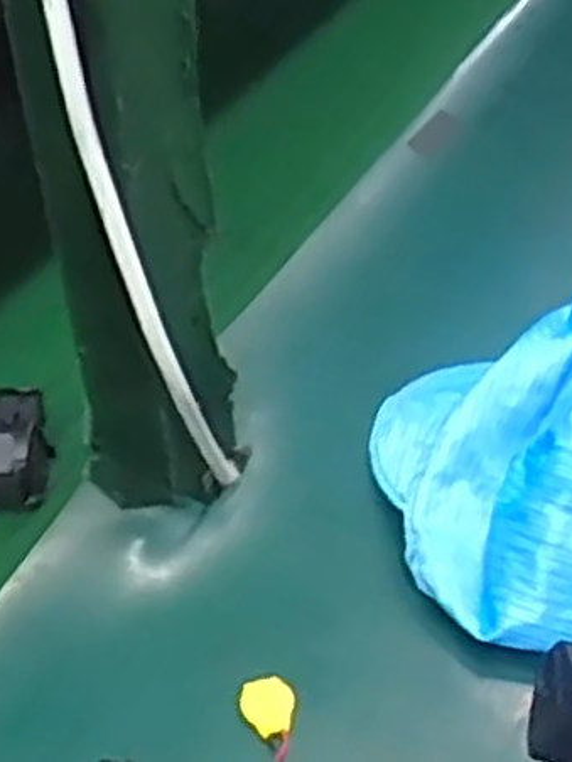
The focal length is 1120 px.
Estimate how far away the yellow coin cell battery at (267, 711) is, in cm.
44.0
